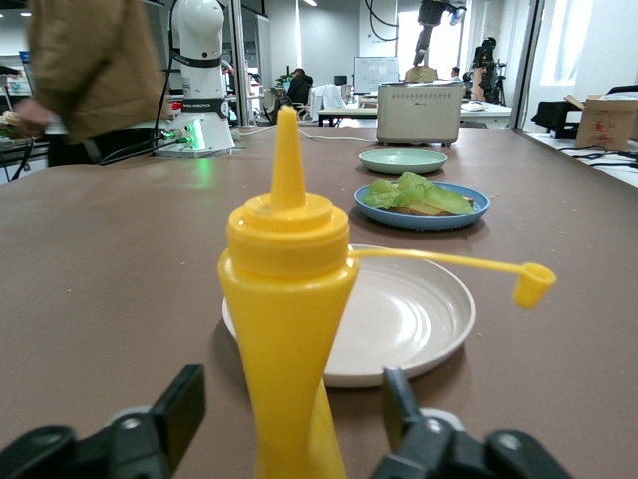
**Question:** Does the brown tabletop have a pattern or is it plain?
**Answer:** Plain, with no pattern.

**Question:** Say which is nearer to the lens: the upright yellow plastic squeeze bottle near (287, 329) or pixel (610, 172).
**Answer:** the upright yellow plastic squeeze bottle near (287, 329)

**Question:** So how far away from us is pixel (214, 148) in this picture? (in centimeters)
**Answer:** about 109.7 centimeters

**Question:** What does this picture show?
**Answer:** A yellow squeeze bottle stands between gripper fingers at a brown table with dishes, food, a toaster-like appliance and a white robot arm, in a busy workspace.

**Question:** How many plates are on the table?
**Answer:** There are three plates on the table.

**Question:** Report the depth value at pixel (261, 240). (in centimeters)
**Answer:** about 10.4 centimeters

